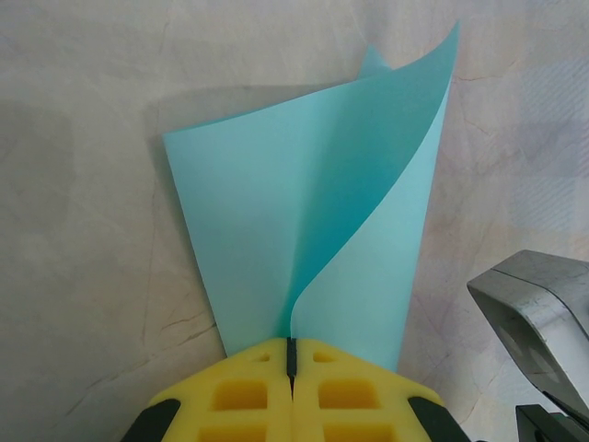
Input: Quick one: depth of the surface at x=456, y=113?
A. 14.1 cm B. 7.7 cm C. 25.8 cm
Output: A. 14.1 cm
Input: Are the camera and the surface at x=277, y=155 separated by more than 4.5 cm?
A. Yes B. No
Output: A. Yes
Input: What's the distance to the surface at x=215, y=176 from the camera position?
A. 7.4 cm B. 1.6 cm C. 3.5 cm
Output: A. 7.4 cm
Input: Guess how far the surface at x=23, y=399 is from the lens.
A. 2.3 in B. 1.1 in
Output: A. 2.3 in
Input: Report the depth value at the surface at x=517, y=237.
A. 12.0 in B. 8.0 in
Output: B. 8.0 in
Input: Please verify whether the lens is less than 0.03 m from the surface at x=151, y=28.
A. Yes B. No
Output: B. No
